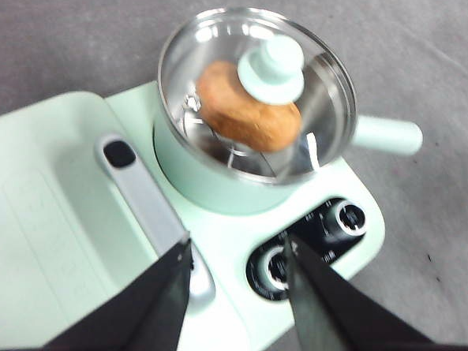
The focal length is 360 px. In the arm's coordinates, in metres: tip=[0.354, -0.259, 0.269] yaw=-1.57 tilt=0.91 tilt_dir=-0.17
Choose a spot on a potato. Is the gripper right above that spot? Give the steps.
Potato: at (263, 126)
Where the gripper would land: (198, 307)
Error right in the picture ~ 0.038 m
Error up in the picture ~ 0.125 m
Picture right, in the arm's axes = (cos(yaw), sin(yaw)) = (cos(-1.57), sin(-1.57)) = (0.001, -1.000)
Picture up, in the arm's axes = (-sin(yaw), cos(yaw)) = (1.000, 0.001)
Move = error right * picture right + error up * picture up = 0.038 * (0.001, -1.000) + 0.125 * (1.000, 0.001) = (0.125, -0.038) m
New position = tip + move = (0.354, -0.259) + (0.125, -0.038) = (0.479, -0.297) m
Length of the move = sqrt(0.125**2 + (-0.038)**2) = 0.131 m
Lined up (within 0.02 m)? 0.131 >= 0.02, so no
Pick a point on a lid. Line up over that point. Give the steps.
Lid: at (285, 65)
Where the gripper would land: (198, 307)
Error right in the picture ~ 0.040 m
Error up in the picture ~ 0.140 m
Picture right, in the arm's axes = (cos(yaw), sin(yaw)) = (cos(-1.57), sin(-1.57)) = (0.001, -1.000)
Picture up, in the arm's axes = (-sin(yaw), cos(yaw)) = (1.000, 0.001)
Move = error right * picture right + error up * picture up = 0.040 * (0.001, -1.000) + 0.140 * (1.000, 0.001) = (0.140, -0.040) m
New position = tip + move = (0.354, -0.259) + (0.140, -0.040) = (0.494, -0.299) m
Length of the move = sqrt(0.140**2 + (-0.040)**2) = 0.146 m
Lined up before moving (within 0.02 m)? 0.146 >= 0.02, so no
